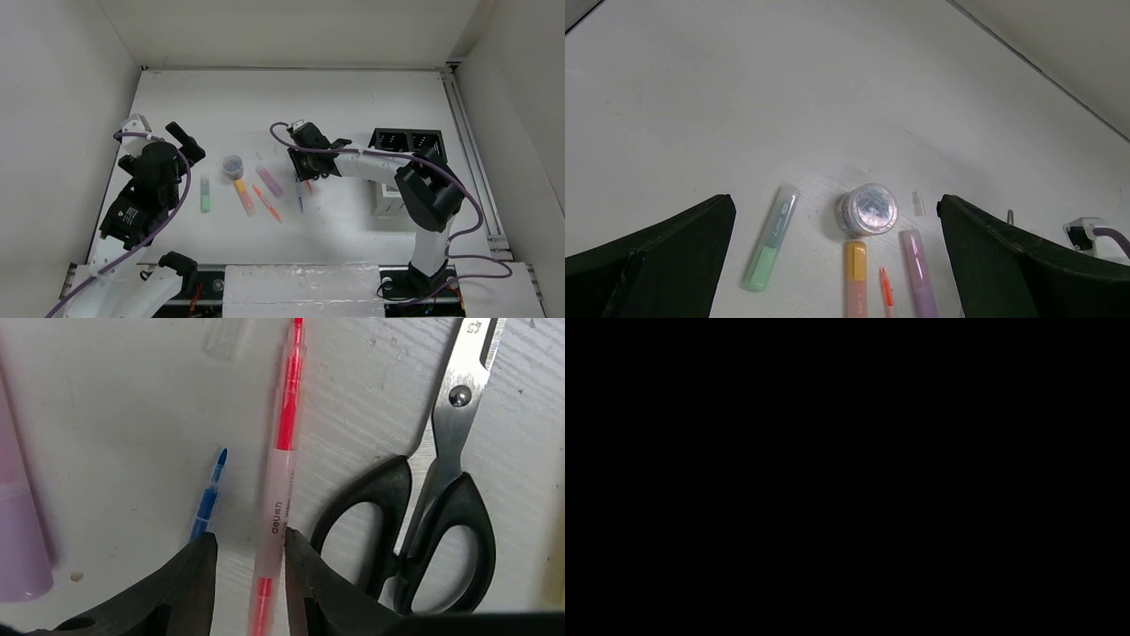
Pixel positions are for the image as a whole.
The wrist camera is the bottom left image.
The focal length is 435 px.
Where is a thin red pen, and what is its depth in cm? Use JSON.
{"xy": [280, 498], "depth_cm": 15.9}
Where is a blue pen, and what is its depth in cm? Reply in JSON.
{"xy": [206, 498], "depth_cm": 15.8}
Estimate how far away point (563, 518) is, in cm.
15.2
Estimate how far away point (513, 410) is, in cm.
14.5
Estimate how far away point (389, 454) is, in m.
0.152
